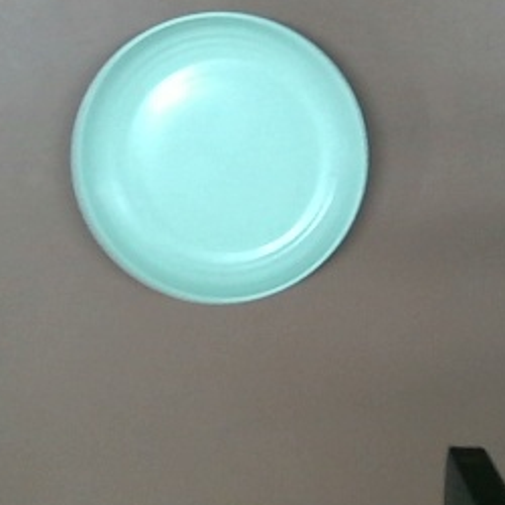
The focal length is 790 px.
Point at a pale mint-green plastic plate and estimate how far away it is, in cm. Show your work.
Position in the image: (221, 130)
Edges: (71, 157), (366, 157)
Size in pixels = 366 - 71 = 295 px
Actual size ≈ 20.2 cm
Depth = focal length · actual size / size in pixels = 790 · 20.2 / 295 = 54.1 cm
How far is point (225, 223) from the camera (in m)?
0.565
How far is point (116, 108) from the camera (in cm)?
54.9
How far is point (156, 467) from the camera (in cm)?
60.1
